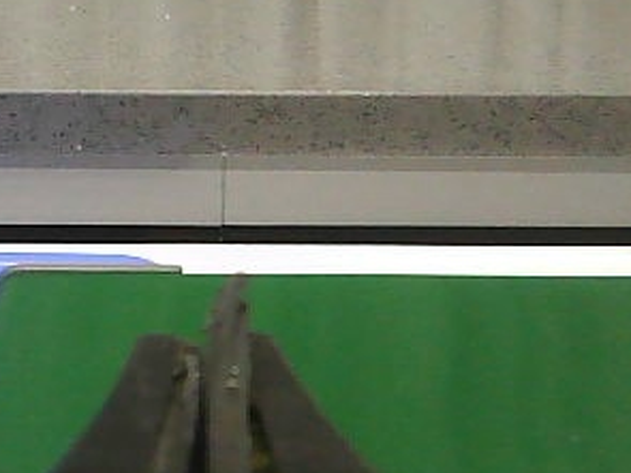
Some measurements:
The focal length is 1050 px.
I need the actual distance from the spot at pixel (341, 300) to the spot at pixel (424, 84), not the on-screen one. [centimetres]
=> Approximately 23.5 cm.
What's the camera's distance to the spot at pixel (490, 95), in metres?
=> Approximately 0.611 m.
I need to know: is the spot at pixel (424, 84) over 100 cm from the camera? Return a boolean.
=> False
